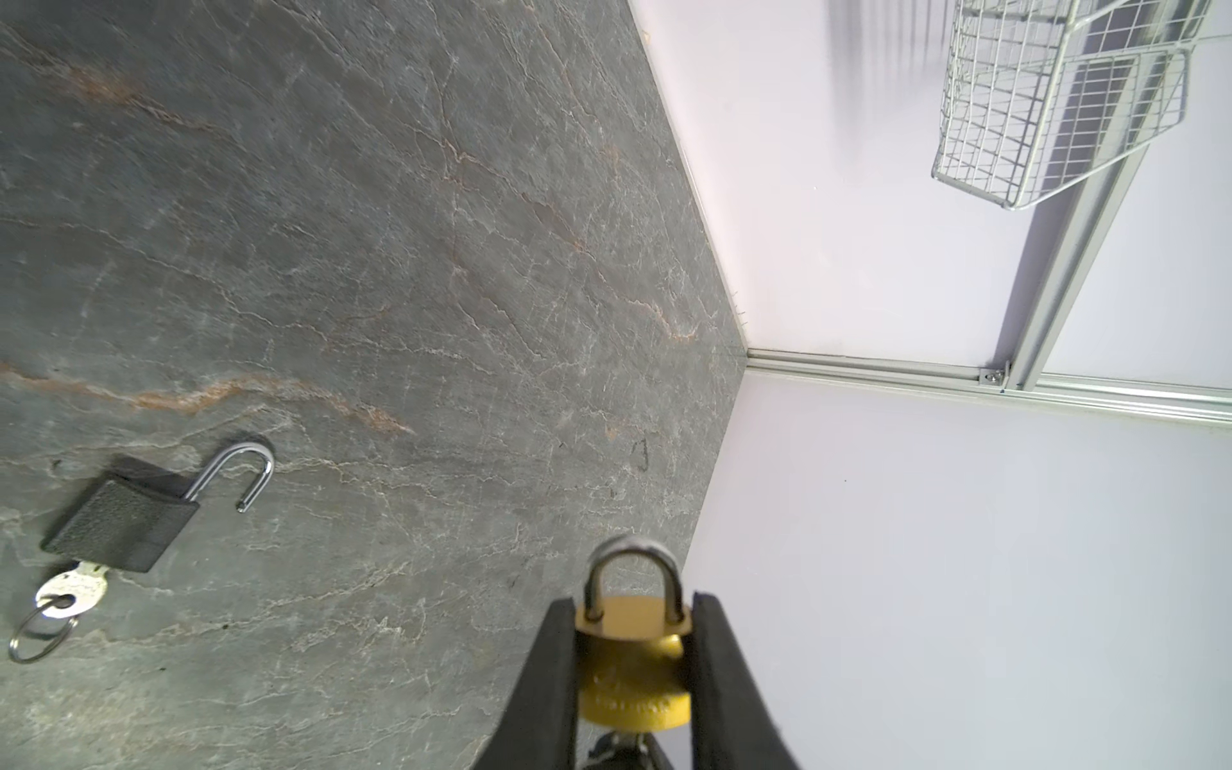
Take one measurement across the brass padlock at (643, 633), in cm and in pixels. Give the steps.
Real size ≈ 2.1 cm
Edges: (578, 633), (688, 633)
Size in the image = 688 - 578 = 110 px
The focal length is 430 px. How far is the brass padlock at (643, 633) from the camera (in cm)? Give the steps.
Depth = focal length * real size / size in the image = 430 * 2.1 / 110 = 8.2 cm
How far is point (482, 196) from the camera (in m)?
0.297
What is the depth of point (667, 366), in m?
0.545
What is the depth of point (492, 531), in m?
0.339
